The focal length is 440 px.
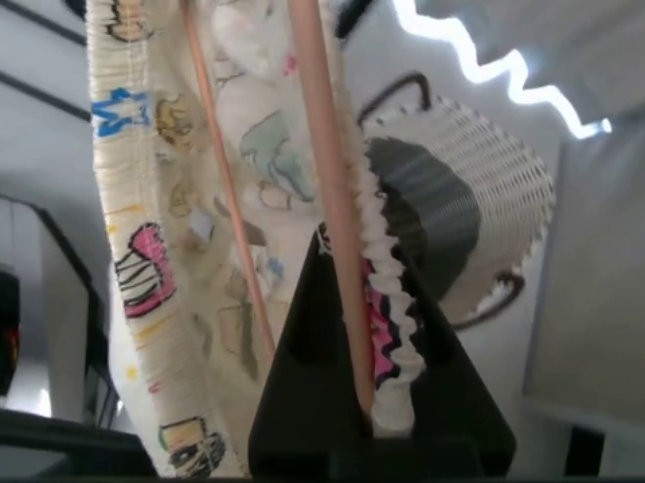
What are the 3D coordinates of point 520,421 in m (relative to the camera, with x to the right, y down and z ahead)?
(0.551, 0.503, 1.205)

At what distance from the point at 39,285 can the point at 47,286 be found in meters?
0.010

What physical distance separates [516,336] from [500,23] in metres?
0.878

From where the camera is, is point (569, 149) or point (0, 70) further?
point (569, 149)

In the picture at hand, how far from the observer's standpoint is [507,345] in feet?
4.010

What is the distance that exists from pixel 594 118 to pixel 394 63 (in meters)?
0.644

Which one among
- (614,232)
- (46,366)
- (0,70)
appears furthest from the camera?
(614,232)

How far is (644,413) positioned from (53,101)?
143.9cm

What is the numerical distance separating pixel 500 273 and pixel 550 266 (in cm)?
67.6

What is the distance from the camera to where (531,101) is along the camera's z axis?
1346 mm

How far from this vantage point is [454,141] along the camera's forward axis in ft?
2.486

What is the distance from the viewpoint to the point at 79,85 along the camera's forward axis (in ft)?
3.006

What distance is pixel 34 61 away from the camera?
88.5cm

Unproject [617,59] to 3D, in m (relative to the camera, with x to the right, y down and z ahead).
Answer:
(0.778, -0.481, 1.141)

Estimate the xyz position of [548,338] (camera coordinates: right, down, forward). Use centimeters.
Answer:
(62.4, 26.9, 119.8)

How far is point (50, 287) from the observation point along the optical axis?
62.1cm

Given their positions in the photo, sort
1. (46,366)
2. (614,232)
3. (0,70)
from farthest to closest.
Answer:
(614,232), (0,70), (46,366)

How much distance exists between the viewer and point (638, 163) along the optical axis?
114.0 centimetres

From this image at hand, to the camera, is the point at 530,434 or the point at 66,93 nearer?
the point at 66,93

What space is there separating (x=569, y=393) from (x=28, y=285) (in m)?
1.206

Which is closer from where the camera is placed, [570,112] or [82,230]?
[82,230]

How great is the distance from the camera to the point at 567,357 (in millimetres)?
1135

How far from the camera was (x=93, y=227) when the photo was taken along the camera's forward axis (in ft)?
2.982
